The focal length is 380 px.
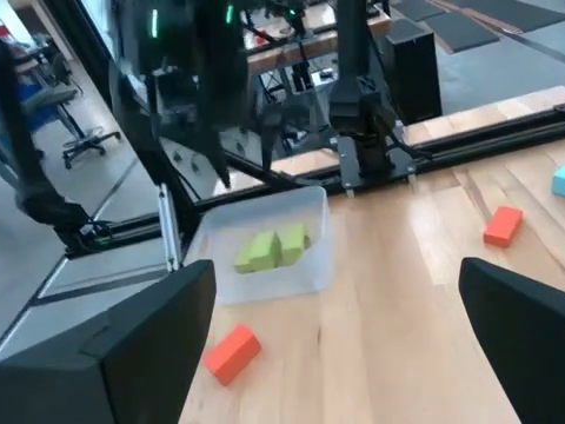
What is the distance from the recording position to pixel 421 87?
231.6 centimetres

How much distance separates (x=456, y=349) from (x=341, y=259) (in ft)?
0.652

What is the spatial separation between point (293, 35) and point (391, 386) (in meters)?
1.725

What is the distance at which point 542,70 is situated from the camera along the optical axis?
8.363 ft

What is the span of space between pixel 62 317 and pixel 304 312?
206.3cm

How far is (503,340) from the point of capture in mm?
83

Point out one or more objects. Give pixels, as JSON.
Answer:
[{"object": "clear tub", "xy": [266, 249]}]

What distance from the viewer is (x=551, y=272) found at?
0.402 m

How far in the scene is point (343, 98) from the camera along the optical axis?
1.815 ft

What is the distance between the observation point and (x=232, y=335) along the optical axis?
1.484 ft

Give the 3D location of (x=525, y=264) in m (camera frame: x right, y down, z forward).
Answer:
(0.287, 0.062, 0.422)

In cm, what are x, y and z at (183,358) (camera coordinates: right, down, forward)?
(-2.2, 3.2, 8.5)

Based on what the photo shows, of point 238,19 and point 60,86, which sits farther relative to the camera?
point 60,86

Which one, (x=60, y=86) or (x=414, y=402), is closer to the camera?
(x=414, y=402)

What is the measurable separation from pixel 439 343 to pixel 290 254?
234mm

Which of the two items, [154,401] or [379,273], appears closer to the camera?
[154,401]

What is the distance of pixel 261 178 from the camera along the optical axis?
65.5 cm

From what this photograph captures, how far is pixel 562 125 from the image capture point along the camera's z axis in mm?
578
